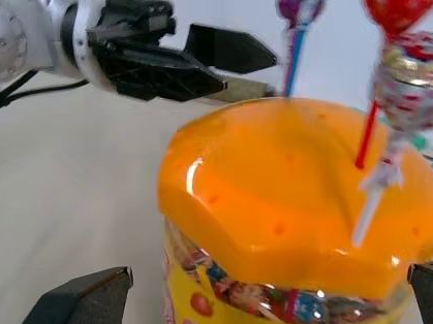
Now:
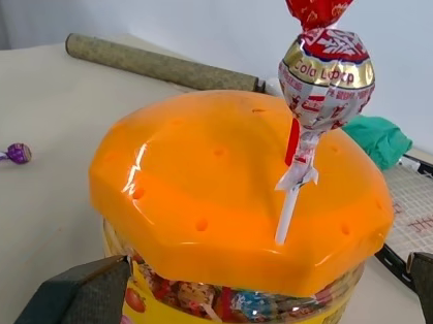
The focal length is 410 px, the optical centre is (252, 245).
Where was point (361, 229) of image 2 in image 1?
[429, 229]
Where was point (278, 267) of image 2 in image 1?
[355, 269]
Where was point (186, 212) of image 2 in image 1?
[262, 216]
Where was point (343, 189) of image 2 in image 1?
[409, 190]
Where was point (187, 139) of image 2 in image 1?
[253, 144]
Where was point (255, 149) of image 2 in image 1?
[322, 152]
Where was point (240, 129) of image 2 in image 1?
[303, 133]
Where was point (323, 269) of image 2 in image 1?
[398, 270]
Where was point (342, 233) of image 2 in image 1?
[414, 233]
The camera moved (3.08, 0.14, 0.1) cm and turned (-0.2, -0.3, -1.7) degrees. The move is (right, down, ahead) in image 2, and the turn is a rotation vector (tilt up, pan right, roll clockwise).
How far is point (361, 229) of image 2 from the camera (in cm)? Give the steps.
Same point in image 1: (429, 229)
Lens distortion: small
With the camera's turn undone = (429, 229) rotated by (0.2, 0.3, 1.7) degrees = (432, 233)
Shift in x = 432 - 361 = 71 px
Pixels from centre = 432 - 252 = 180 px
Depth = (focal length * move right - pixels from centre * move ahead) / shift = (410 * 3.08 - 180 * 0.1) / 71 = (1262.8 - 18) / 71 = 1244.8 / 71 = 17.5 cm
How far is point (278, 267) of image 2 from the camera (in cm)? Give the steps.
Same point in image 1: (355, 269)
Lens distortion: small
With the camera's turn undone = (355, 269) rotated by (0.2, 0.3, 1.7) degrees = (357, 271)
Shift in x = 357 - 278 = 79 px
Pixels from centre = 357 - 252 = 105 px
Depth = (focal length * move right - pixels from centre * move ahead) / shift = (410 * 3.08 - 105 * 0.1) / 79 = (1262.8 - 10.5) / 79 = 1252.3 / 79 = 15.9 cm
